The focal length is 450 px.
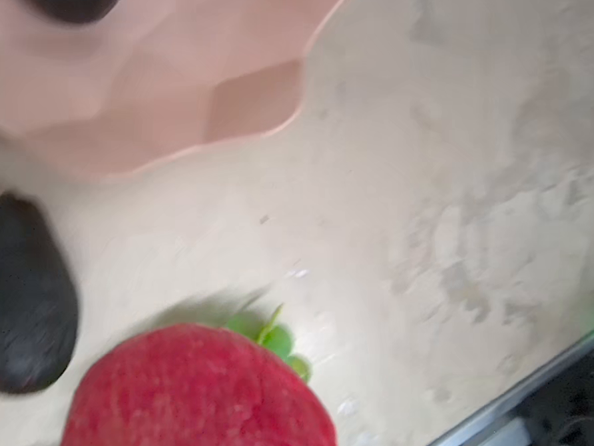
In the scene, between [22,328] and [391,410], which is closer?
[22,328]

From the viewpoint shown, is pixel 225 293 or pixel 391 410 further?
pixel 391 410

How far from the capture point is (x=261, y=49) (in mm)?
251

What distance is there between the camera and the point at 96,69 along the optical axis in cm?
23.5

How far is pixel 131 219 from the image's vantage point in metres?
0.25

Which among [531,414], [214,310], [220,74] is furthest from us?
[531,414]

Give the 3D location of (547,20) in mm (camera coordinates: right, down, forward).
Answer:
(184, -145, 401)

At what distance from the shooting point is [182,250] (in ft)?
0.87

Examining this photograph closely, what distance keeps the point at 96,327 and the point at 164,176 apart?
9.4 centimetres

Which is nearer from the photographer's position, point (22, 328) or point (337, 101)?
point (22, 328)

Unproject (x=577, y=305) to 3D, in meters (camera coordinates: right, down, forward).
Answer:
(0.206, 0.060, 0.403)

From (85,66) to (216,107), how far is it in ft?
0.26

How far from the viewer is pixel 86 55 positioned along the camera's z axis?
0.772ft

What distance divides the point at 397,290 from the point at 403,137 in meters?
0.10

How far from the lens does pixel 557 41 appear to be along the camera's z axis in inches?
15.91

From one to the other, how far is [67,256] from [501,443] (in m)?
0.33

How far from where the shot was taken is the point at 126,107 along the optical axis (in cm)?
23.1

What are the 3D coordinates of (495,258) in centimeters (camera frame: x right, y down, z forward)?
(13.8, 2.4, 37.1)

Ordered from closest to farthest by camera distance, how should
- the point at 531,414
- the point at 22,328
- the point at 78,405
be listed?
the point at 78,405, the point at 22,328, the point at 531,414

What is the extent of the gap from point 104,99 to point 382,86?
0.19 m

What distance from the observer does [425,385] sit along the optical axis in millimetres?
340

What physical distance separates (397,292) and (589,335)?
17.4 cm

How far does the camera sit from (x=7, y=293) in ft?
0.58
